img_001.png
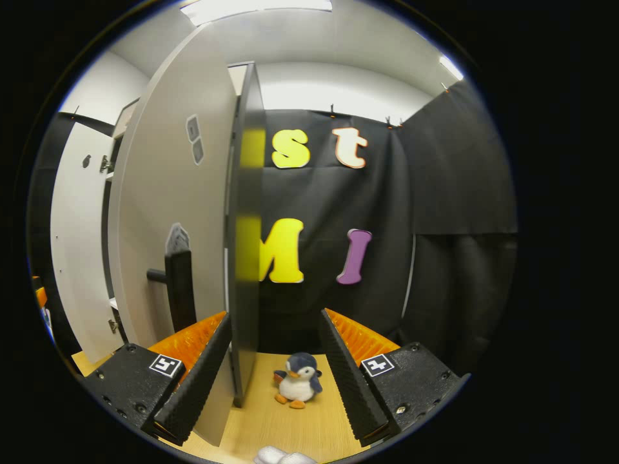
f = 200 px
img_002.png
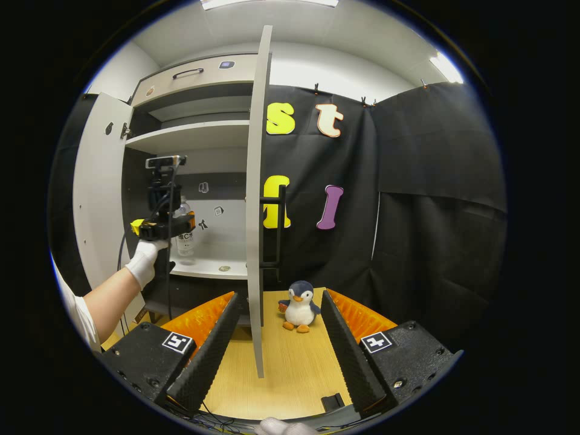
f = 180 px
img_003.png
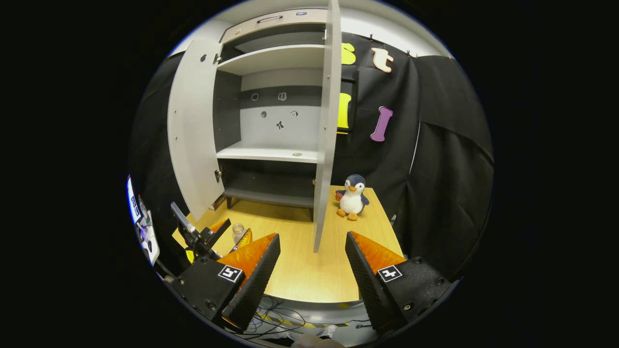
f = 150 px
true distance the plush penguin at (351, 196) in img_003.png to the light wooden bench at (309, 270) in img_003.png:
0.396 m
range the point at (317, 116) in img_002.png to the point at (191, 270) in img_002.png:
0.988 m
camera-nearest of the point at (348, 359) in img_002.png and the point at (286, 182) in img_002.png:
The point at (348, 359) in img_002.png
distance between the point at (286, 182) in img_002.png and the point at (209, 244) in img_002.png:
0.482 m
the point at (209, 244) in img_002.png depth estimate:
0.607 m
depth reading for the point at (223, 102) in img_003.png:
0.416 m
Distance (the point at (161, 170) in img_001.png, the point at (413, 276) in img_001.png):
0.978 m
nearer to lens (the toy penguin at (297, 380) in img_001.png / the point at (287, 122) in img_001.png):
The toy penguin at (297, 380) in img_001.png
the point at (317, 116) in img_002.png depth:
0.835 m
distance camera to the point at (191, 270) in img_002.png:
0.424 m
